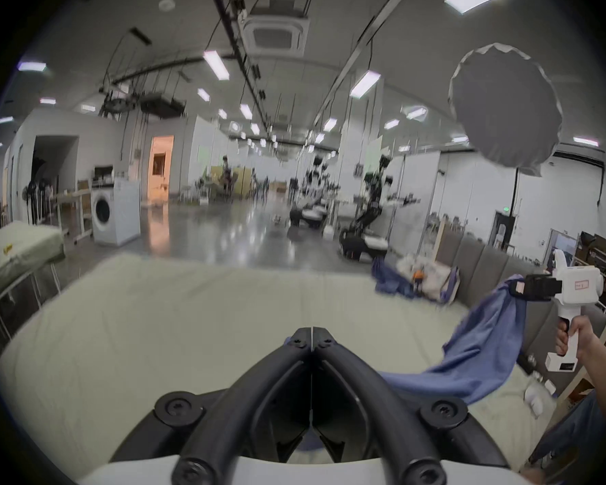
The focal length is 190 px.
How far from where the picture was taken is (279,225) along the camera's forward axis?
4110 millimetres

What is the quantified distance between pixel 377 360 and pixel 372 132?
6601 millimetres

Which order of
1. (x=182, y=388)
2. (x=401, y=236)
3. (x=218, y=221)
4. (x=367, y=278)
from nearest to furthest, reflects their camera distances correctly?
(x=182, y=388)
(x=367, y=278)
(x=401, y=236)
(x=218, y=221)

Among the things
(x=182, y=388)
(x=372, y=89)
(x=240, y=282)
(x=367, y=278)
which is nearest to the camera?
(x=182, y=388)

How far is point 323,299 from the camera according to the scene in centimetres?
77.0

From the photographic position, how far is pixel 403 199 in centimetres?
238.5

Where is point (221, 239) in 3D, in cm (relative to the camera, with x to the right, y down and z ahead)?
(-125.4, -5.1, 283.6)

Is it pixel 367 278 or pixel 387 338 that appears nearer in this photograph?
pixel 387 338

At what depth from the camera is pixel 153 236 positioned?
2.470m

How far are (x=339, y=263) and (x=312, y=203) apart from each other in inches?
87.06

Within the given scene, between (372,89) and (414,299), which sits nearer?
(414,299)

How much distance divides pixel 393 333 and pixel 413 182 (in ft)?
9.794

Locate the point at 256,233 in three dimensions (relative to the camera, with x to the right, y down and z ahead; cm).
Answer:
(-81.2, -15.1, 333.2)

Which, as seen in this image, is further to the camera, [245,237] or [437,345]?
[245,237]

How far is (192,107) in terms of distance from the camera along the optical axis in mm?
5301

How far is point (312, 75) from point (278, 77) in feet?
4.194

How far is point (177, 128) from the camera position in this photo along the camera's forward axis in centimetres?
513.3

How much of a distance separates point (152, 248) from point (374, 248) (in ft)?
9.944

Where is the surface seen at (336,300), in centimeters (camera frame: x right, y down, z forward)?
(13.9, 24.1, 77.1)

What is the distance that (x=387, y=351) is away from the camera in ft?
1.651

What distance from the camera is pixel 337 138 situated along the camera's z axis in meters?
6.797

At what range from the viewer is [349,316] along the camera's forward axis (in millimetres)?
673

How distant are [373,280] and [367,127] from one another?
19.983ft
